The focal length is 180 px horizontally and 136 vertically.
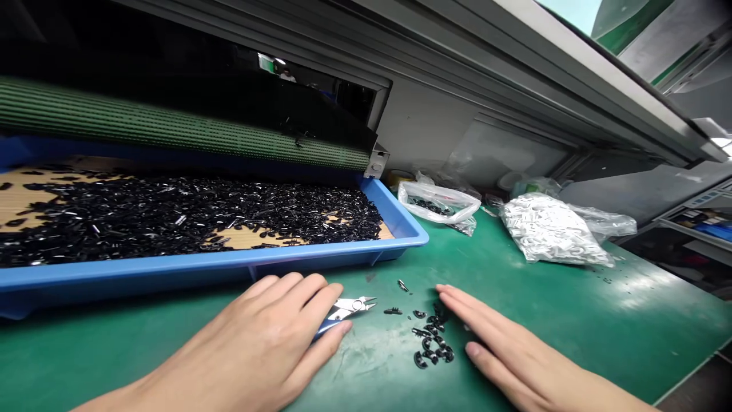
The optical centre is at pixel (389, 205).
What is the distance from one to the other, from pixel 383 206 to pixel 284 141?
0.225 metres

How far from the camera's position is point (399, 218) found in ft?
1.043

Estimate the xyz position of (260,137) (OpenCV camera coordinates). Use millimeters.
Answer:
(-203, -142, 288)

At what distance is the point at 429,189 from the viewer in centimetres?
45.8

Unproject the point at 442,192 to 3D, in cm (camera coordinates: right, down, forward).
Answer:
(12.9, -4.2, 44.5)

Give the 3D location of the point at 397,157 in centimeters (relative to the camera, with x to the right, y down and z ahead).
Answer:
(2.4, -19.4, 56.7)

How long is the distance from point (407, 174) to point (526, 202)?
1.169 ft

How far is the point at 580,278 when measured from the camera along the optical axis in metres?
0.404

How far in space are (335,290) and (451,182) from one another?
544 millimetres

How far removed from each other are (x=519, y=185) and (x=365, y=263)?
2.316 ft

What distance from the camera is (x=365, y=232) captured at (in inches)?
12.23

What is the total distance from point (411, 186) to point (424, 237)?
0.246 meters

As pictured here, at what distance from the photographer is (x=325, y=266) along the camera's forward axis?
24.3 cm

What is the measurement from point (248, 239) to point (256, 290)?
0.355 ft

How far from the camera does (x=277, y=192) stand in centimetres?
35.5

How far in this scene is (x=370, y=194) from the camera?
42.2 centimetres

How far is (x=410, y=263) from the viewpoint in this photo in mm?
301

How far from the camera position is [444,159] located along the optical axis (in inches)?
24.89
